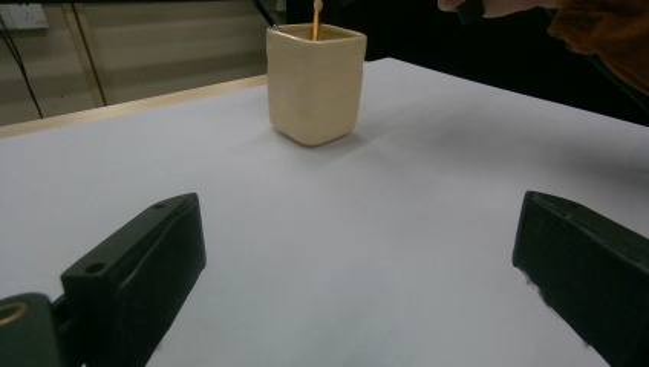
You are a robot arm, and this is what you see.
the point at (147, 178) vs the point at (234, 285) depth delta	8.8cm
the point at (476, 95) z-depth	54.6cm
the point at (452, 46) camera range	100.1cm
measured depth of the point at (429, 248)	24.4cm
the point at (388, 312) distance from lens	19.6cm
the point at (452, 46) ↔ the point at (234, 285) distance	103.0cm
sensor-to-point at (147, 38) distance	134.7cm
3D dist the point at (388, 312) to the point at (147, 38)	153.2cm
